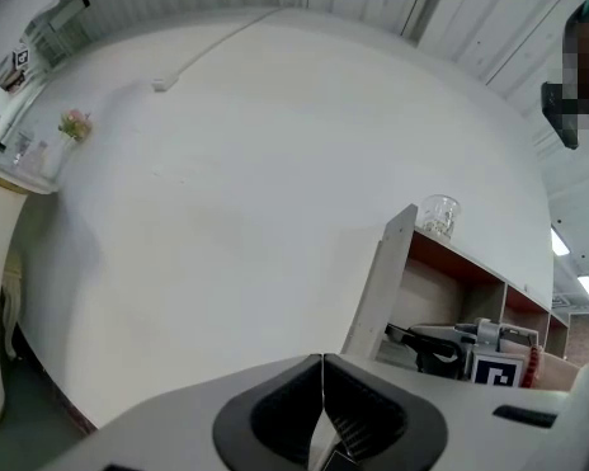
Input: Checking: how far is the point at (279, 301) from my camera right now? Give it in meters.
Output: I'd say 0.420 meters.
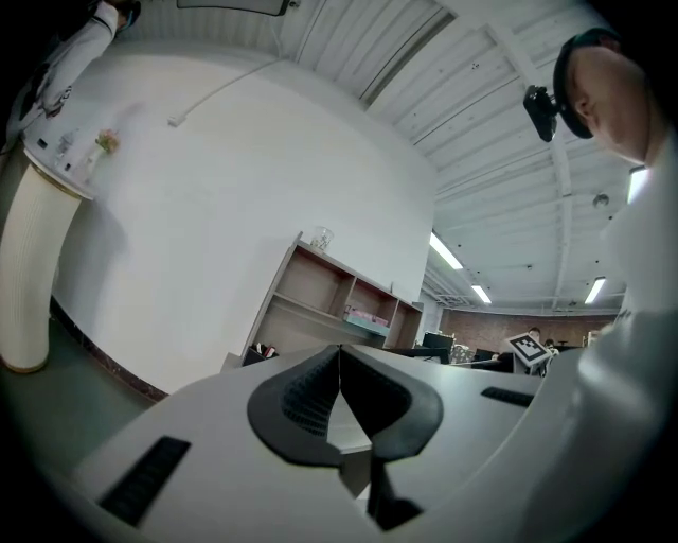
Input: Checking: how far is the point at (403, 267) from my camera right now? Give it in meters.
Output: I'd say 1.073 meters.
